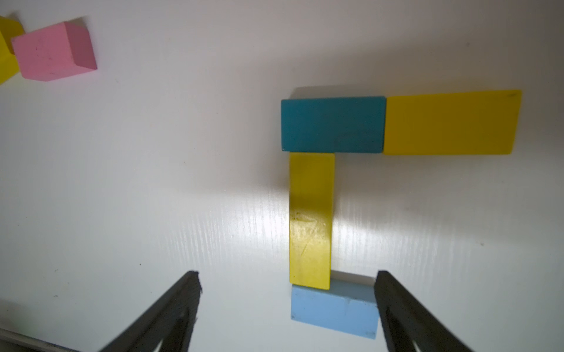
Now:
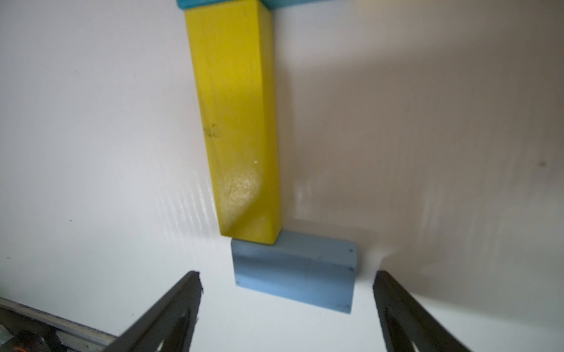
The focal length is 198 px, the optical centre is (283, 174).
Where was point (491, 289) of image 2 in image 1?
[465, 322]
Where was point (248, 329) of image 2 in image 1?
out of view
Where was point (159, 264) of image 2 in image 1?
[227, 300]
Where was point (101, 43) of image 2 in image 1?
[224, 155]
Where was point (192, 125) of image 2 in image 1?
[276, 207]
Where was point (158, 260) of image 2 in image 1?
[227, 296]
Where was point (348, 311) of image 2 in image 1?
[373, 337]
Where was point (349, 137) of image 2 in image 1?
[377, 224]
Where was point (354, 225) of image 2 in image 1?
[379, 277]
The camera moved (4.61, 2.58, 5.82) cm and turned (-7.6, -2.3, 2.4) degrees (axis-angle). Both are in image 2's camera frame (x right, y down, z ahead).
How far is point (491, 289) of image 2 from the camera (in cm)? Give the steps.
Match in image 1: (465, 322)
Lens distortion: small, but non-square pixels can throw off triangulation
Estimated depth ≈ 8.6 cm
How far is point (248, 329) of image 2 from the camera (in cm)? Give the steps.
Match in image 1: out of view, so can't triangulate
Estimated depth ≈ 13.5 cm
